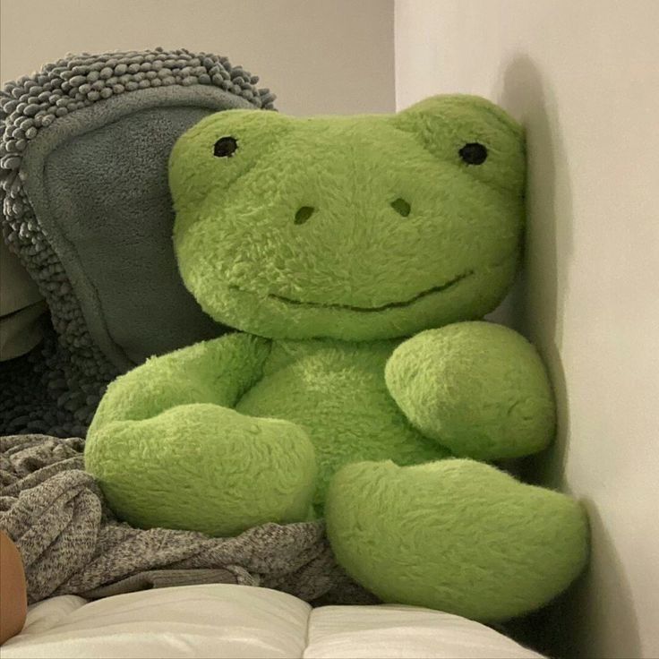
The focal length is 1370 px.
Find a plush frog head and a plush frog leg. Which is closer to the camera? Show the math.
Plush frog head: at (350, 217), depth ≈ 71.3 cm
Plush frog leg: at (454, 537), depth ≈ 60.7 cm
Compare the depths: 60.7 < 71.3
Closer to the camera: plush frog leg
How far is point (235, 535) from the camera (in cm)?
64.6
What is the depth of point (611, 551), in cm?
59.6
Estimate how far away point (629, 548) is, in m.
0.576
